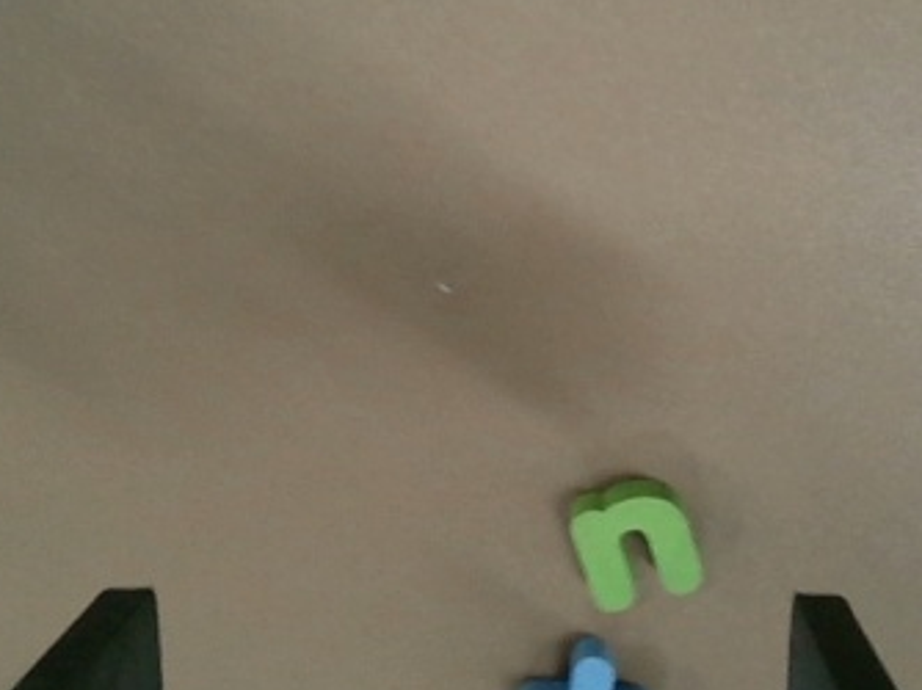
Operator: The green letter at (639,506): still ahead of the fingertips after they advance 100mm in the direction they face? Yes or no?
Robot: No
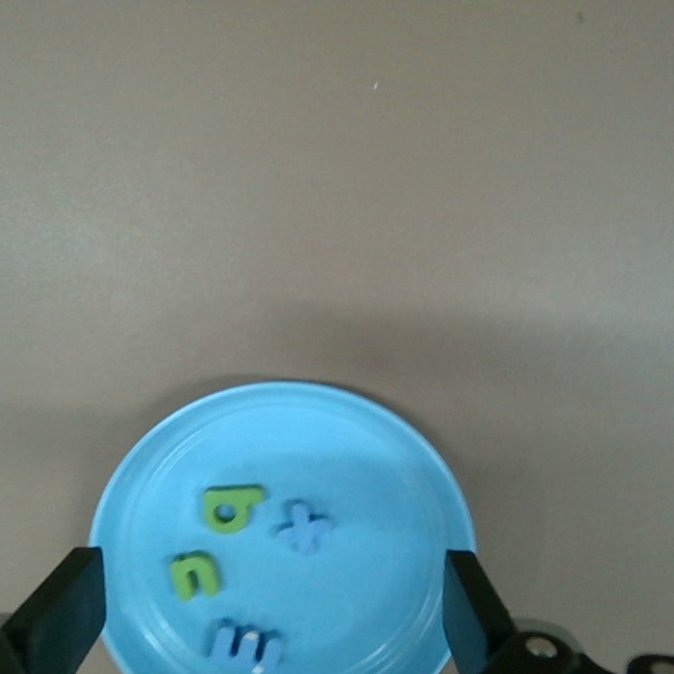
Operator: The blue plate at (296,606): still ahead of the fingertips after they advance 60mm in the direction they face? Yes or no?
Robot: Yes
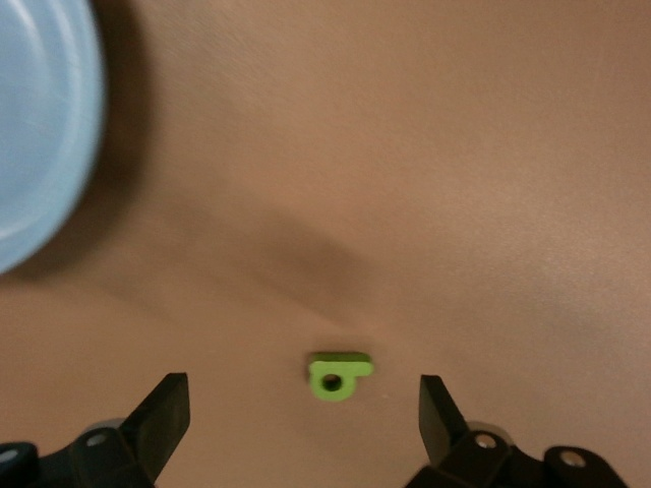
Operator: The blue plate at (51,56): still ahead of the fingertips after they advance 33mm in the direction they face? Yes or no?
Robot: No
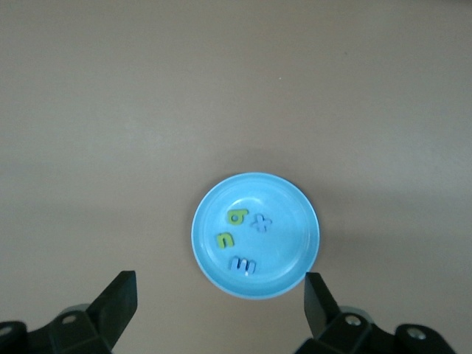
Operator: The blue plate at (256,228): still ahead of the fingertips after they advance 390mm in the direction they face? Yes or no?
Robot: No
